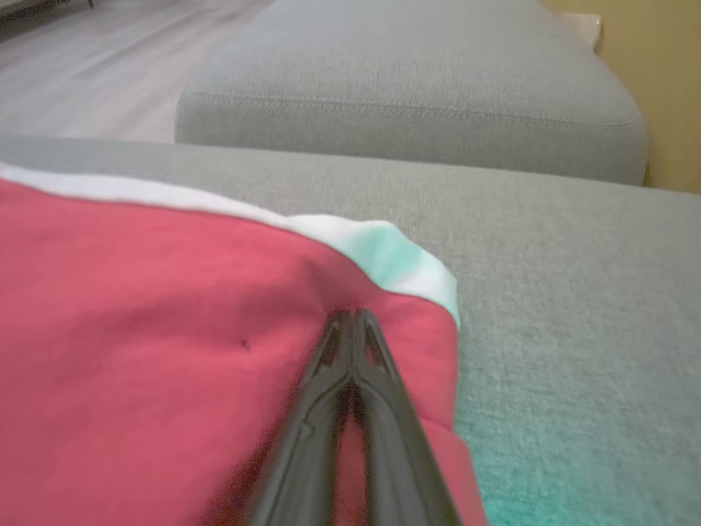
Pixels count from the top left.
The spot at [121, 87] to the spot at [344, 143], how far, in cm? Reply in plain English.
Somewhere around 130.8 cm.
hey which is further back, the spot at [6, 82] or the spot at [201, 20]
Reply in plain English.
The spot at [201, 20] is further away.
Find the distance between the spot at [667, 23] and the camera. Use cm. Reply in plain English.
Close to 43.1 cm.
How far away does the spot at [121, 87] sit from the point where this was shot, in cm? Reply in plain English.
The camera is 130.2 cm from the spot at [121, 87].
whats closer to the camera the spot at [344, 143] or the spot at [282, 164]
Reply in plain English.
Should be the spot at [282, 164].
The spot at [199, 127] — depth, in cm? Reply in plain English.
Around 41.7 cm.
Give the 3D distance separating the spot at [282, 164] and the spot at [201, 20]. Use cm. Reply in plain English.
Around 223.1 cm, point to point.
